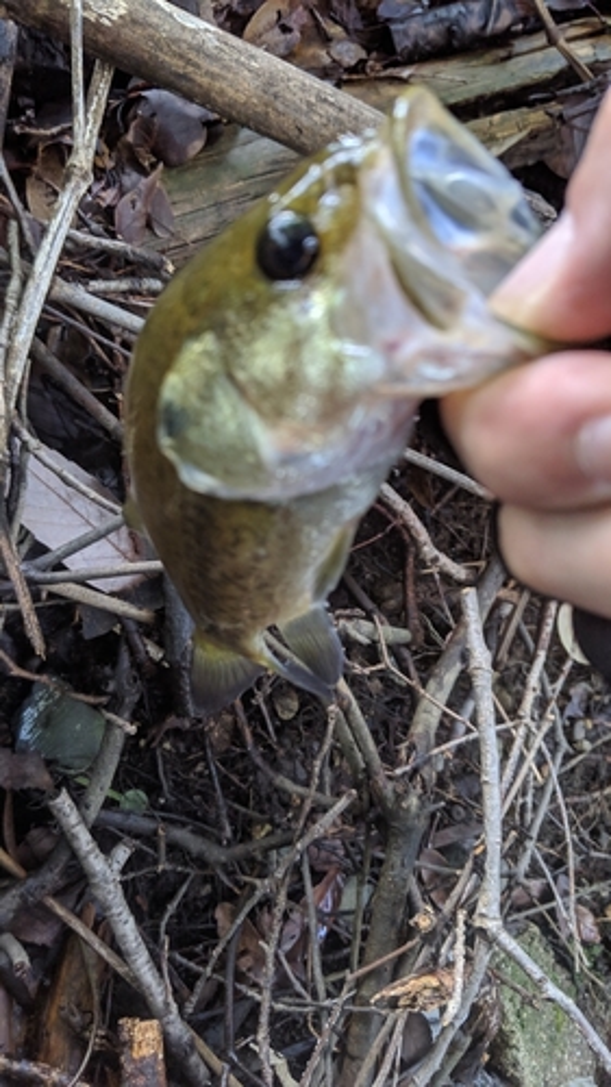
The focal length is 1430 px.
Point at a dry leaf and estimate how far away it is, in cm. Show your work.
Location: (75, 520)
Edge pixels: (29, 464), (129, 585)
Size in pixels = √((129 - 29)² + (585 - 464)²) = 157 px
True size ≈ 4.2 cm
Depth = focal length · true size / size in pixels = 1430 · 4.2 / 157 = 38.3 cm
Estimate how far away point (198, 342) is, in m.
0.234
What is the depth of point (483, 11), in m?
0.457
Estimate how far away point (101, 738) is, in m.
0.401
